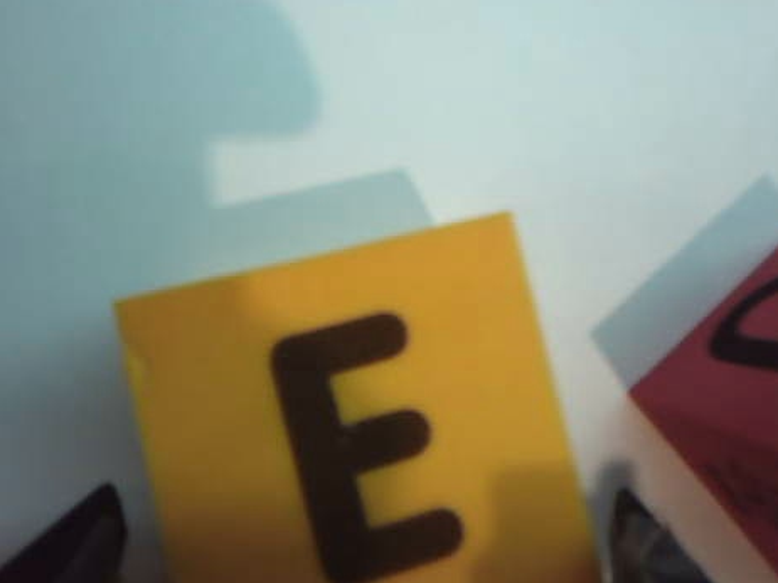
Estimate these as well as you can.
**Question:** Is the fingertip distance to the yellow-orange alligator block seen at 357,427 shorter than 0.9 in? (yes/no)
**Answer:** Yes.

